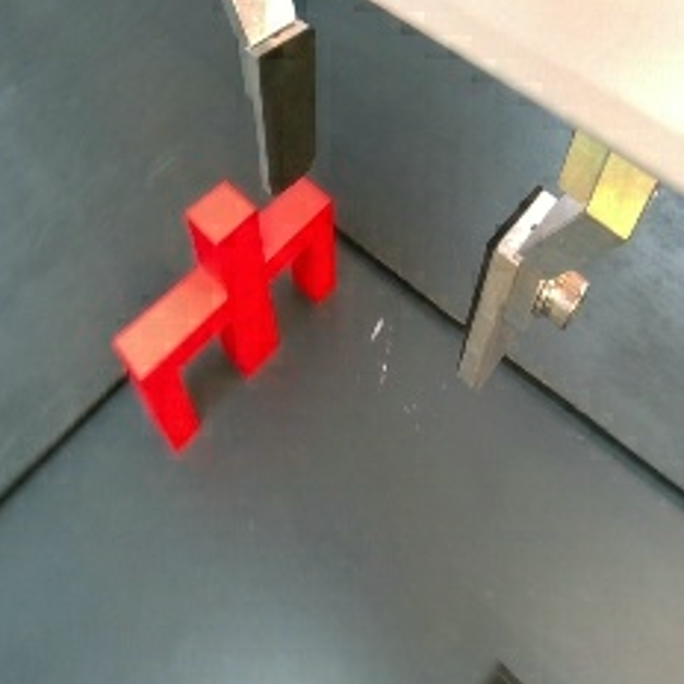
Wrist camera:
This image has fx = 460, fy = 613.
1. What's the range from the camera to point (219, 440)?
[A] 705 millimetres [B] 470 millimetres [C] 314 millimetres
[C]
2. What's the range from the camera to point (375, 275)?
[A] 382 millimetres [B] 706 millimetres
[A]
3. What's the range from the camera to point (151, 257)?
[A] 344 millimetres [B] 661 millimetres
[A]
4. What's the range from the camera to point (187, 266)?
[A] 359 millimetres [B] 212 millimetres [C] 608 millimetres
[A]
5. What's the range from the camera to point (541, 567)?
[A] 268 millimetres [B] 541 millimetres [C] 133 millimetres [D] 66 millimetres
[A]
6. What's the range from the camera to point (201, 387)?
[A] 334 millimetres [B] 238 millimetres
[A]
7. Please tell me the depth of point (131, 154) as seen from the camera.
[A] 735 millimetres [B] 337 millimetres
[B]
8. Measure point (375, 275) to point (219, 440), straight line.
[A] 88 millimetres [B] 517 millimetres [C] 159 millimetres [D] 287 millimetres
[C]
